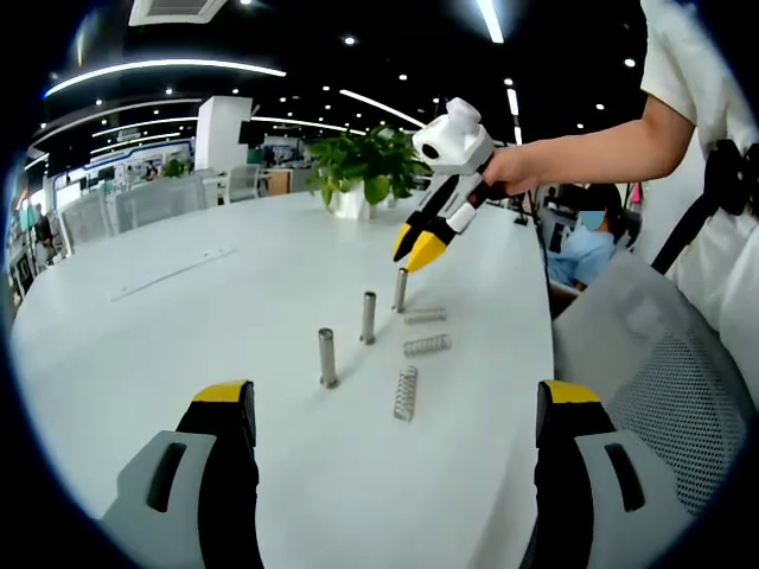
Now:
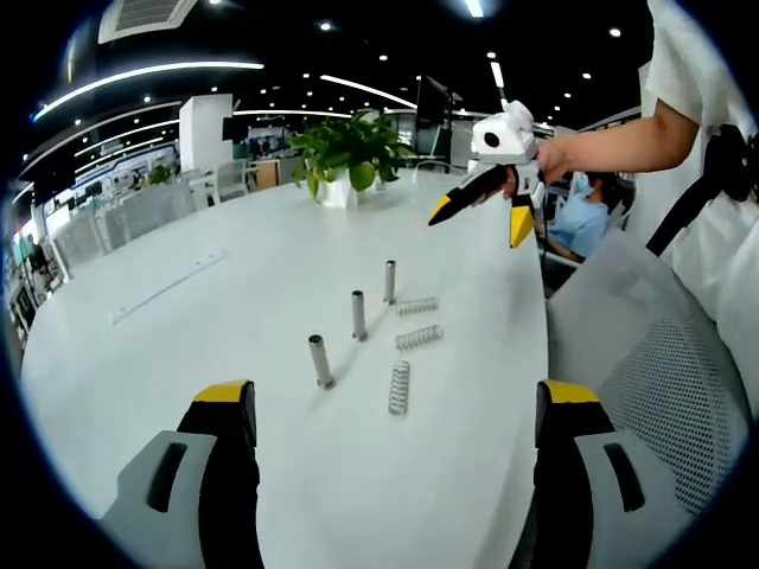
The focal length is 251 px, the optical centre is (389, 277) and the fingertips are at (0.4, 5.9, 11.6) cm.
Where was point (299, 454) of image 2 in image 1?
[296, 452]
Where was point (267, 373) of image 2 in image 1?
[269, 368]
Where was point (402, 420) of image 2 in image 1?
[407, 423]
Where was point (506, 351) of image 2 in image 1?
[511, 363]
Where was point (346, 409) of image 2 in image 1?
[350, 409]
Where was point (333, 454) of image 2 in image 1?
[333, 455]
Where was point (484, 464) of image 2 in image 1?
[484, 468]
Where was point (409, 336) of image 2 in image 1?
[417, 343]
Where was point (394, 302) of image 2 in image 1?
[403, 310]
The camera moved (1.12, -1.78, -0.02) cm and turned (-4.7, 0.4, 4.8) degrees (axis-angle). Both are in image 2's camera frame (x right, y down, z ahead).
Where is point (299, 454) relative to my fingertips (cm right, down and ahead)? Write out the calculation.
In image 1: (296, 452)
Lens distortion: too large to triangulate
Estimated depth ≈ 14.7 cm
Right of the camera ≈ -6.9 cm
Down from the camera ≈ 13.5 cm
Offset = (right, down, depth) − fingertips = (-6.9, 13.5, 14.7) − (0.4, 5.9, 11.6) = (-7.3, 7.6, 3.1) cm
Would the fingertips close on that exact spot? no
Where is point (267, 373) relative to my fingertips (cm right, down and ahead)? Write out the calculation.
In image 1: (269, 368)
Lens distortion: too large to triangulate
Estimated depth ≈ 21.2 cm
Right of the camera ≈ -12.0 cm
Down from the camera ≈ 9.4 cm
Offset = (right, down, depth) − fingertips = (-12.0, 9.4, 21.2) − (0.4, 5.9, 11.6) = (-12.4, 3.5, 9.6) cm
Would the fingertips close on that exact spot? no
